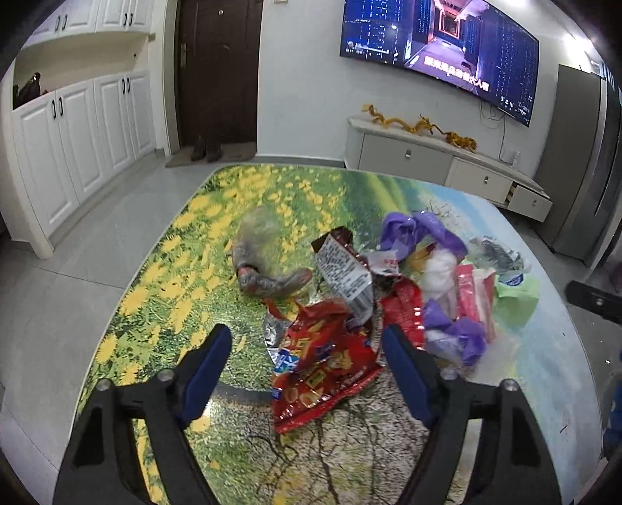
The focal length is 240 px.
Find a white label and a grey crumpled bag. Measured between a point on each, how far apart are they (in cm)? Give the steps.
White label: pixel (342, 267), depth ≈ 18.8 cm
Grey crumpled bag: pixel (264, 267), depth ≈ 20.5 cm
Gap across the image ≈ 6.5 cm
Depth gap = 20.5 - 18.8 = 1.7 cm
Distance = sqrt(gap across the image^2 + depth gap^2) = sqrt(6.5^2 + 1.7^2) = 6.7 cm
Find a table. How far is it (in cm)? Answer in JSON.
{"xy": [163, 272], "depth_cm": 20.9}
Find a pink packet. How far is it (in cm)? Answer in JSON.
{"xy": [474, 295], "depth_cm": 17.5}
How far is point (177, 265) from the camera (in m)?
0.217
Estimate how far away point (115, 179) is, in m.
1.339
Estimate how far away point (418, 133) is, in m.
1.228
